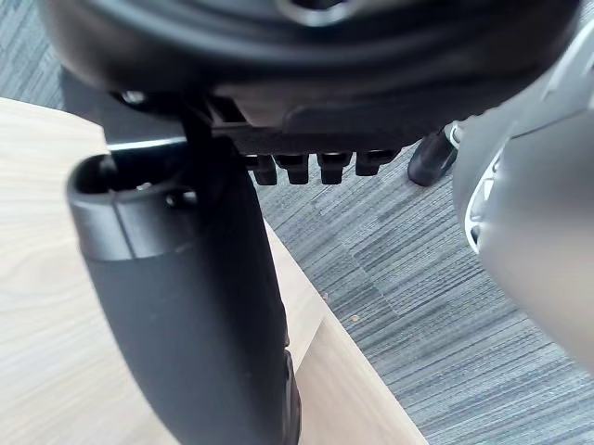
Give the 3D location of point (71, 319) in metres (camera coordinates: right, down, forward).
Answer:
(-0.174, 0.071, 0.208)

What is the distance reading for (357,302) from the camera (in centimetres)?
60.6

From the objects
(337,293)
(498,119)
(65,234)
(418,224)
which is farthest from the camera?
(337,293)

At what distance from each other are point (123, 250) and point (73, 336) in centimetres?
22.2

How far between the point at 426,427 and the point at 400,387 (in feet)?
0.336

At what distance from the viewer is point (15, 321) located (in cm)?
18.0

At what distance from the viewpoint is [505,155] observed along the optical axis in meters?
0.136

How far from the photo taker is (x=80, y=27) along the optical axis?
3.9cm

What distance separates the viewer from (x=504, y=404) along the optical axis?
547 millimetres

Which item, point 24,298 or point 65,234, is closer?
point 24,298

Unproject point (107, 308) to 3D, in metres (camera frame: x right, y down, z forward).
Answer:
(-0.040, 0.017, 0.056)

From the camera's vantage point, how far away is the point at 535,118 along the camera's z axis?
130mm

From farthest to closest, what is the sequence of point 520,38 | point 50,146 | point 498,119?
point 50,146, point 498,119, point 520,38

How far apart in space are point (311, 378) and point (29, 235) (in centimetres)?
54.6

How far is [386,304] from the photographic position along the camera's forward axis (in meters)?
0.588

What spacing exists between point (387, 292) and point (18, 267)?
555 millimetres

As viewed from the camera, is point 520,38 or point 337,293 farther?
point 337,293

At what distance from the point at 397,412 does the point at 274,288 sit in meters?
0.669

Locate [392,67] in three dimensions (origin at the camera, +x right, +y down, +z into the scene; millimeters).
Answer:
(15, -26, 46)

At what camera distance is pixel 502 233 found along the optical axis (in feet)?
0.420

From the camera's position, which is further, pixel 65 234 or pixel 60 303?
pixel 65 234

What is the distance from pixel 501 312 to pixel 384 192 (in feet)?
1.037

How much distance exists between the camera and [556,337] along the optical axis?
111mm
